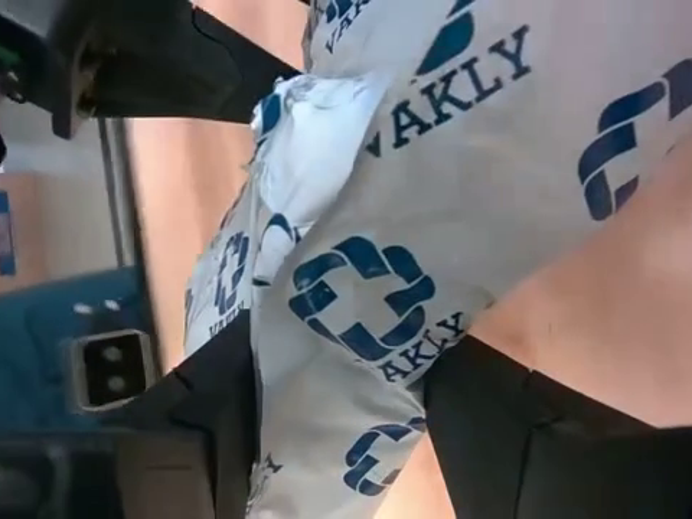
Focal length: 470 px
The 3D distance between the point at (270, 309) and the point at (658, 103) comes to 0.070 m.
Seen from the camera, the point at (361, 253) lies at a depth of 0.080 m.
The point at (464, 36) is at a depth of 0.072 m.
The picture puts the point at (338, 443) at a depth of 0.097 m.
